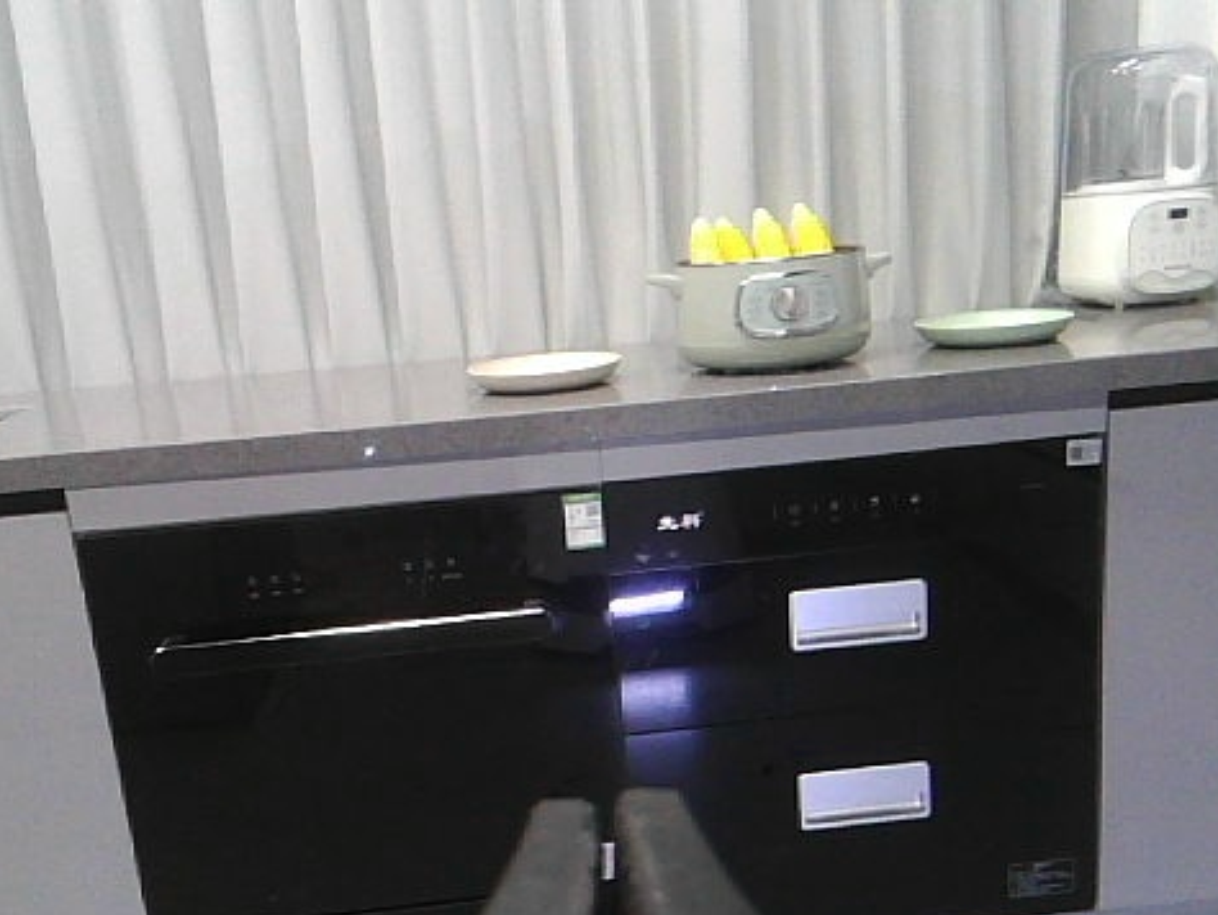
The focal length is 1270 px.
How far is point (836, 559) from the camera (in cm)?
147.9
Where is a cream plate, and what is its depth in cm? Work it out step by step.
Pixel: (546, 371)
Opposite edges: (471, 379), (617, 367)
Apparent size = √((617 − 471)² + (379 − 367)²) = 146 px
Physical size ≈ 17.7 cm
Distance = focal length × physical size ÷ apparent size = 1270 × 17.7 ÷ 146 = 154.0 cm
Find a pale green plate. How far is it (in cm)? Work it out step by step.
Pixel: (993, 327)
Opposite edges: (919, 333), (1067, 324)
Apparent size = √((1067 − 919)² + (333 − 324)²) = 148 px
Physical size ≈ 17.6 cm
Distance = focal length × physical size ÷ apparent size = 1270 × 17.6 ÷ 148 = 151.0 cm
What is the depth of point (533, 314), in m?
2.007
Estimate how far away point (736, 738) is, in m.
1.529
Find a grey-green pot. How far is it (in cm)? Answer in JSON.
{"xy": [772, 314], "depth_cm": 147.6}
